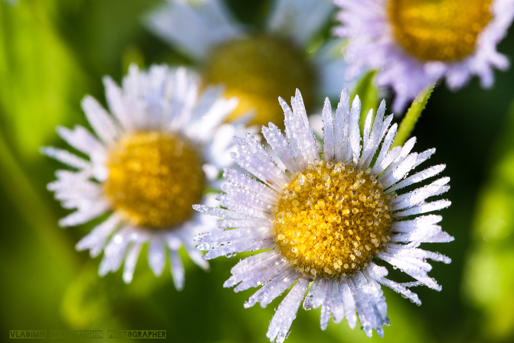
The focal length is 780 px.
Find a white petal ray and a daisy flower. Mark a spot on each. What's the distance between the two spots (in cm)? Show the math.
White petal ray: pixel (299, 131), depth ~ 5.6 cm
Daisy flower: pixel (144, 168), depth ~ 6.9 cm
Difference across the image ~ 1.3 cm
Depth difference = 6.9 - 5.6 = 1.3 cm
Straight-line distance = sqrt(difference across the image**2 + depth difference**2) = sqrt(1.3**2 + 1.3**2) = 1.8 cm
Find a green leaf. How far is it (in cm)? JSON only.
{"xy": [413, 116], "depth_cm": 5.6}
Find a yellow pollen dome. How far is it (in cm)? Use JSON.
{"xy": [331, 219], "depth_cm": 5.5}
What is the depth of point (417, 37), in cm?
7.0
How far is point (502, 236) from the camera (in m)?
0.08
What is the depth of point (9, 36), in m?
0.08
